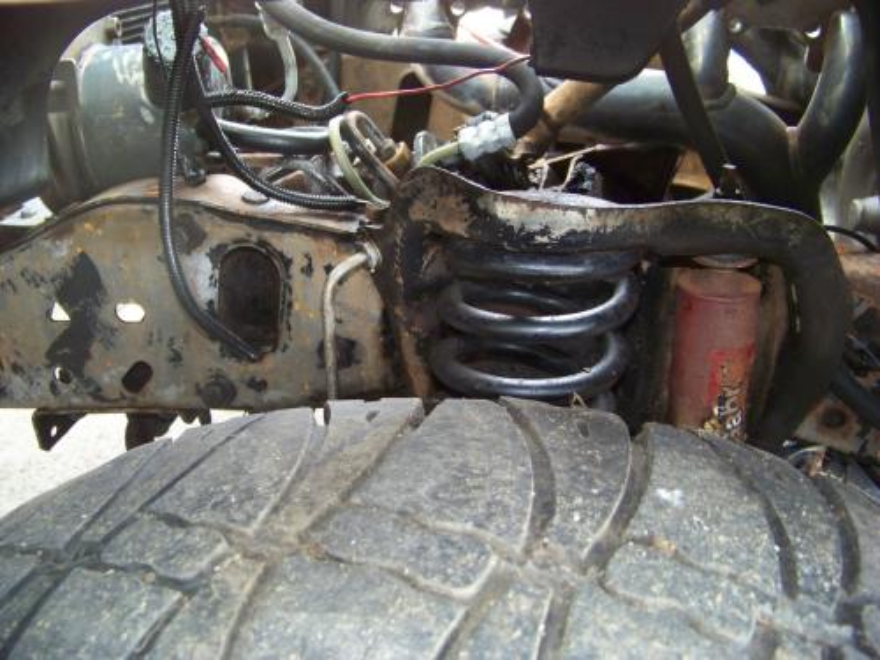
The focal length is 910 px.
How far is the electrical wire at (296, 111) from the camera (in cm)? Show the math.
Edges: (191, 73), (359, 206)
Real size ≈ 16.6 cm
Size in pixels = √((359 − 191)² + (206 − 73)²) = 214 px
Distance from the camera = focal length × real size ÷ size in pixels = 910 × 16.6 ÷ 214 = 70.6 cm
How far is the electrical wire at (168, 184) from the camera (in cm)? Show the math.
Edges: (190, 10), (249, 361)
Real size ≈ 26.2 cm
Size in pixels = √((249 − 190)² + (361 − 10)²) = 356 px
Distance from the camera = focal length × real size ÷ size in pixels = 910 × 26.2 ÷ 356 = 67.0 cm
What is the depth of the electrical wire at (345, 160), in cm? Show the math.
Edges: (331, 118), (376, 208)
Real size ≈ 7.8 cm
Size in pixels = √((376 − 331)² + (208 − 118)²) = 101 px
Distance from the camera = focal length × real size ÷ size in pixels = 910 × 7.8 ÷ 101 = 70.3 cm
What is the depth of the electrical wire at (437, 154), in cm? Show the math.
Edges: (416, 166), (458, 145)
Real size ≈ 3.6 cm
Size in pixels = √((458 − 416)² + (166 − 145)²) = 47 px
Distance from the camera = focal length × real size ÷ size in pixels = 910 × 3.6 ÷ 47 = 69.7 cm
